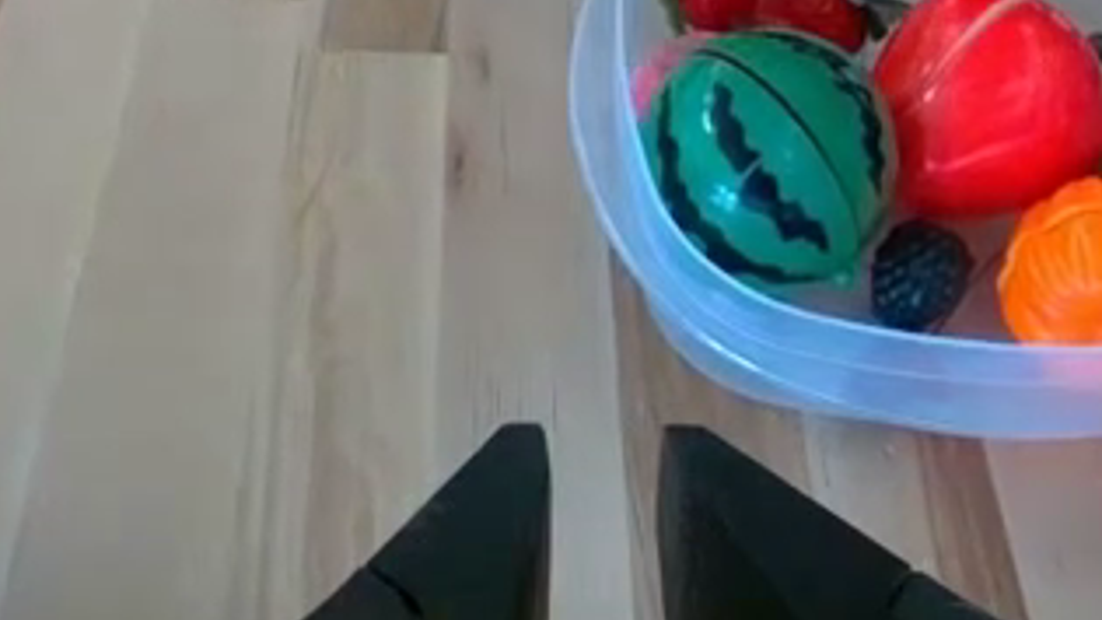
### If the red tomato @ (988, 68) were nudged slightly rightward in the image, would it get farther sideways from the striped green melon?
yes

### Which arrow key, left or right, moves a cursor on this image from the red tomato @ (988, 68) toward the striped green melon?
left

